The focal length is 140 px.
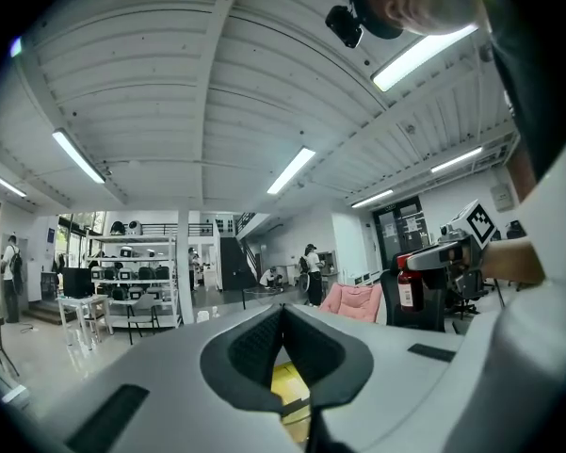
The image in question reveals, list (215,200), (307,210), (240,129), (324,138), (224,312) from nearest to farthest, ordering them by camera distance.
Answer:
(240,129)
(324,138)
(224,312)
(215,200)
(307,210)

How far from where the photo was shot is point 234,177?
2770 millimetres

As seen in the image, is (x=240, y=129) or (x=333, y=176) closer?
(x=240, y=129)

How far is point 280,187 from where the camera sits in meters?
2.539

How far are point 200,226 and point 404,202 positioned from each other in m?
10.133

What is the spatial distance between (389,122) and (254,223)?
4765 mm

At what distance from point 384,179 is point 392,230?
8.025 feet

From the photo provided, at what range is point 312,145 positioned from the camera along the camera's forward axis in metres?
2.140

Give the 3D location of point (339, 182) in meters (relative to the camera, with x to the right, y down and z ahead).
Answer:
(1.420, -1.124, 3.395)

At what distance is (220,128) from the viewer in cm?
160.5

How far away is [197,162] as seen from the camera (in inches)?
71.52

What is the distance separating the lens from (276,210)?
4374 mm

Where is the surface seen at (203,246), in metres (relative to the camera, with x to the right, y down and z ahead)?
(-4.571, 1.119, 7.544)

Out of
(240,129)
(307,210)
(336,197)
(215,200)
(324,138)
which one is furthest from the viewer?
(307,210)

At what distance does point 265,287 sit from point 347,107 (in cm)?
519.2

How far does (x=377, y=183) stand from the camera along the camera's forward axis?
11.528 ft

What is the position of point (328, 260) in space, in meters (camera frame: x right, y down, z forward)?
(1.352, 1.008, 4.076)

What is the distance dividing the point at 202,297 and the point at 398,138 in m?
6.203

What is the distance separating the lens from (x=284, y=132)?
6.027 feet

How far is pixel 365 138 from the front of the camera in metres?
1.816

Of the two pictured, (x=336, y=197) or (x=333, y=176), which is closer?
(x=333, y=176)

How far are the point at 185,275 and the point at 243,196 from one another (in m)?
2.389

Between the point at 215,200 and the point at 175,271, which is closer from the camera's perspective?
the point at 175,271
